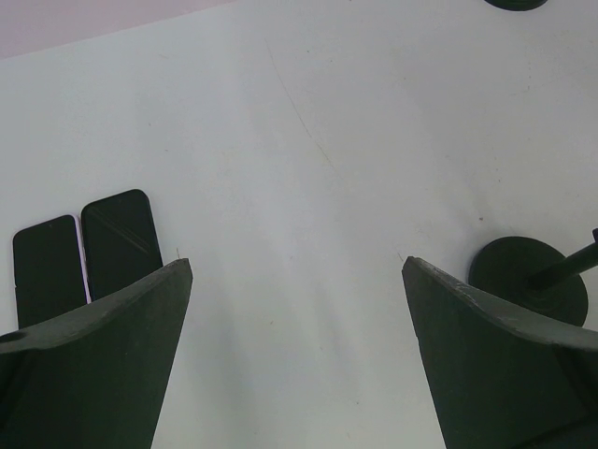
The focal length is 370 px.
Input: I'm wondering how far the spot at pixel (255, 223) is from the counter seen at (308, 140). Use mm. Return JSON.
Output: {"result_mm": 132}
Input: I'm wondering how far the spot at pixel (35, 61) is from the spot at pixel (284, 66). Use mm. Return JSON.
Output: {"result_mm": 369}
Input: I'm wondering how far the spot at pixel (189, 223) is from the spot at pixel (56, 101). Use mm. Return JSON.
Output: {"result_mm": 283}
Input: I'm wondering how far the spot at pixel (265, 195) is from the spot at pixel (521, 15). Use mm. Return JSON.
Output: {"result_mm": 501}
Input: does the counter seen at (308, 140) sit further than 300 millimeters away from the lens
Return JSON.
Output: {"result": true}
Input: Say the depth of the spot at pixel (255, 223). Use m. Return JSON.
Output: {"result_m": 0.419}
